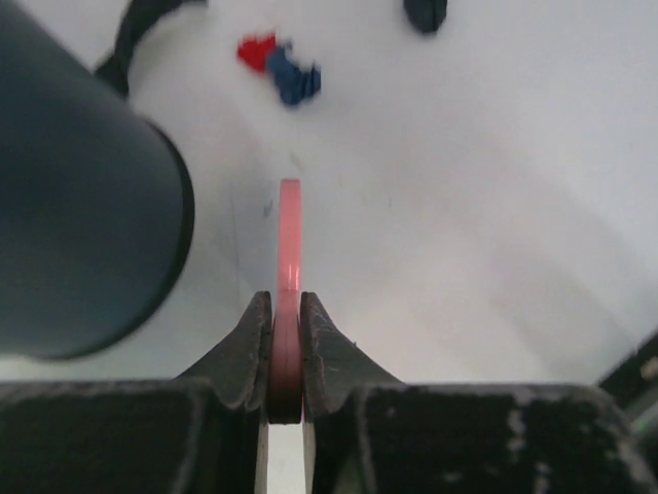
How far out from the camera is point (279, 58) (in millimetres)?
363

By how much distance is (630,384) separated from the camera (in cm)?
32.0

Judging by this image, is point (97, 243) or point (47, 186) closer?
point (47, 186)

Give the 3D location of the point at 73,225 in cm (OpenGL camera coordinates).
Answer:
(-14.0, 1.2, -23.1)

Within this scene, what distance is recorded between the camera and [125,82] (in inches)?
15.34

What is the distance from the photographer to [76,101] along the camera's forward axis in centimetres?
23.3

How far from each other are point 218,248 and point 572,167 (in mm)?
279

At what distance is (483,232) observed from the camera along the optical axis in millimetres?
338

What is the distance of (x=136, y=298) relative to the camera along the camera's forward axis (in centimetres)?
31.9

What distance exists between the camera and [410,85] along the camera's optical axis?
0.369m

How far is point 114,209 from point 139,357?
13.8cm

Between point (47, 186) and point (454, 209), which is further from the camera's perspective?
point (454, 209)

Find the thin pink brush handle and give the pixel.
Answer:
(289, 237)

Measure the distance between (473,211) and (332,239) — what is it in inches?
4.27

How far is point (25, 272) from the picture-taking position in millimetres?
207

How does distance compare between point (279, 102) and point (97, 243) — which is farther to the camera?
point (279, 102)

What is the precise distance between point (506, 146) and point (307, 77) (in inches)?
6.51

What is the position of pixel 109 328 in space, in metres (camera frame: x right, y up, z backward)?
(-0.163, -0.061, -0.316)
